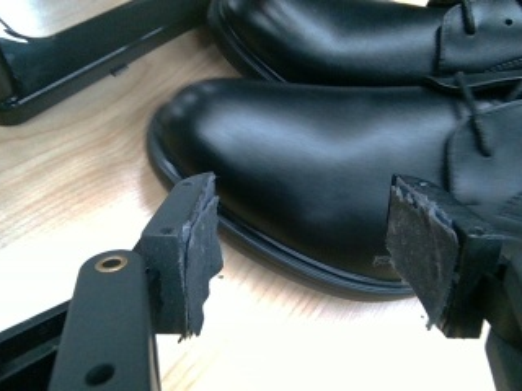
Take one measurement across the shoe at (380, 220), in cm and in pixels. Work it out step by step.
Actual size ≈ 10.5 cm
Edge pixels: (379, 89), (381, 297)
Size in the image = √((381 - 379)² + (297 - 89)²) = 208 px
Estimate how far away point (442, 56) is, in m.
0.199
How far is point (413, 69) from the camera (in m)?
0.203
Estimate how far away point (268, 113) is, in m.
0.164
